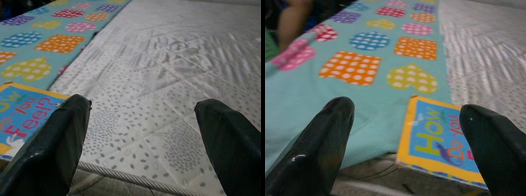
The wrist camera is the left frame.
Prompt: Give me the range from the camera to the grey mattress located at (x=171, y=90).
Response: roughly 41.3 centimetres

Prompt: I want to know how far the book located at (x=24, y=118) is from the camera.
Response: roughly 32.4 centimetres

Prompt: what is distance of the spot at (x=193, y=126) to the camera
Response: roughly 32.8 centimetres

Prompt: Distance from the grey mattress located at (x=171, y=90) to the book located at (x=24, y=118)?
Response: roughly 32.6 centimetres

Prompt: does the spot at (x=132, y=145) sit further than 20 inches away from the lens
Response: no

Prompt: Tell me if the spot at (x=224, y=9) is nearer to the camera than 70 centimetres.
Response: no

